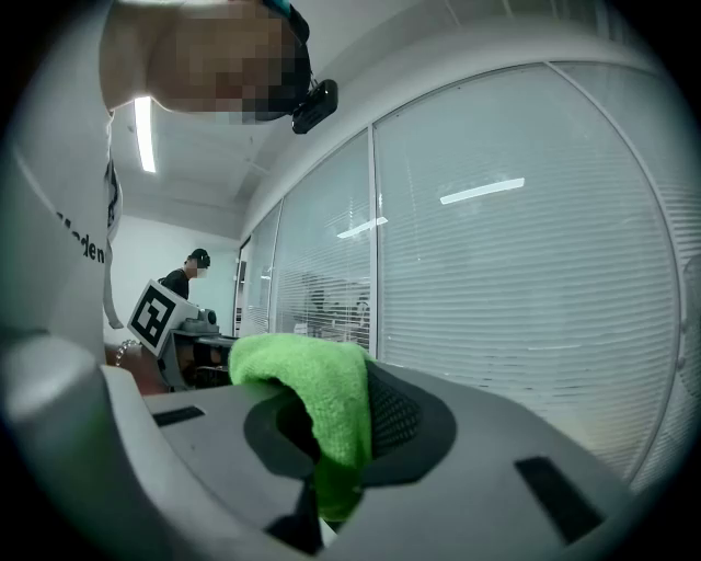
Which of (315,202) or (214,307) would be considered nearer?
(315,202)

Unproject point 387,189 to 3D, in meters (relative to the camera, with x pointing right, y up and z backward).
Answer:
(0.153, 0.404, -0.670)

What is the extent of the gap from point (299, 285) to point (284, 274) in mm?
268

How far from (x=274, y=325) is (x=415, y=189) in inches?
53.30

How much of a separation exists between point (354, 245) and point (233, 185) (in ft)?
10.431

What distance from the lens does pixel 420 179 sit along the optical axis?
565 millimetres

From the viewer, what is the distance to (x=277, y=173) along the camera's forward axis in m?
1.785

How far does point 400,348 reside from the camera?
55.5cm

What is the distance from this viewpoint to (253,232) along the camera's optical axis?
2.146m

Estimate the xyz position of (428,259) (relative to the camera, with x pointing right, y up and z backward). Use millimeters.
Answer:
(256, 71, -524)

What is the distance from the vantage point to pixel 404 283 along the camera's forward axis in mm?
574

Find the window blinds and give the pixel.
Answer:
[526,273]

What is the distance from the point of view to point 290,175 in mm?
1445

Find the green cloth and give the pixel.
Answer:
(312, 384)

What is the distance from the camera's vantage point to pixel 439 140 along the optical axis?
51.0 cm

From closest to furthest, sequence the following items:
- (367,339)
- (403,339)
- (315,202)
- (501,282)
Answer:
(501,282) < (403,339) < (367,339) < (315,202)

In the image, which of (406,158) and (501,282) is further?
(406,158)

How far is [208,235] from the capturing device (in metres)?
2.459

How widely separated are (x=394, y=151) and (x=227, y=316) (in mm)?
3456
